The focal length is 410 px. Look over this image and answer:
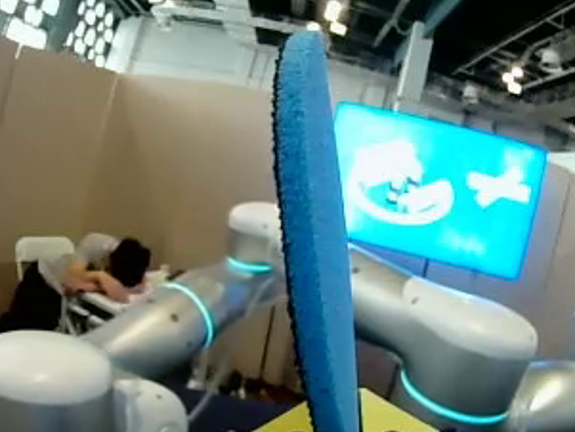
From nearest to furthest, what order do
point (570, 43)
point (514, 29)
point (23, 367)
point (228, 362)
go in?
point (23, 367) → point (228, 362) → point (570, 43) → point (514, 29)

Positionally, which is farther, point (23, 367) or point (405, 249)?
point (405, 249)

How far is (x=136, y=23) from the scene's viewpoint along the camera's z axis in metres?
7.29

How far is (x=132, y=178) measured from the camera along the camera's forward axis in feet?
8.43

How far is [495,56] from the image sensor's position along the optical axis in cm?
584.8

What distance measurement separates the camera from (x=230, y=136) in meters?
2.42

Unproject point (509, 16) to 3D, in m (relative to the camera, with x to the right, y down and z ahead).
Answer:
(3.079, -2.981, 4.701)

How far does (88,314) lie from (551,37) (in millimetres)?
6404

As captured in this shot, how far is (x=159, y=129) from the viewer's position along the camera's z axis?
8.284 feet

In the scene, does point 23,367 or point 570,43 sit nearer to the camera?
point 23,367

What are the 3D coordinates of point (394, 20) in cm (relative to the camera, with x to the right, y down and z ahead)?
(165.9, -327.1, 596.3)

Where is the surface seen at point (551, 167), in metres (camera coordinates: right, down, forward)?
(1.546, -0.313, 2.017)

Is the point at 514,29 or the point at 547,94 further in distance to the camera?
the point at 547,94

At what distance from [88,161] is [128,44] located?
598.9 cm

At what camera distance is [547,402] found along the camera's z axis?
33.3 centimetres

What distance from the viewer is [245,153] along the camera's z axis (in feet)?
7.90

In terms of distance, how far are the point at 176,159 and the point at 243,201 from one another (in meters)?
0.53

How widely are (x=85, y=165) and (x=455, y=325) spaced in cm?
276.7

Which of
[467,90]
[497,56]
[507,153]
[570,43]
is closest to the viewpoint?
[507,153]

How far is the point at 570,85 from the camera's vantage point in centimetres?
544.3

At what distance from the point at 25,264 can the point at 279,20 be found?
6.05 metres

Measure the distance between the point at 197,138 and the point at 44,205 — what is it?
114.0 cm

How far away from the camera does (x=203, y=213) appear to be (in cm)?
247.5
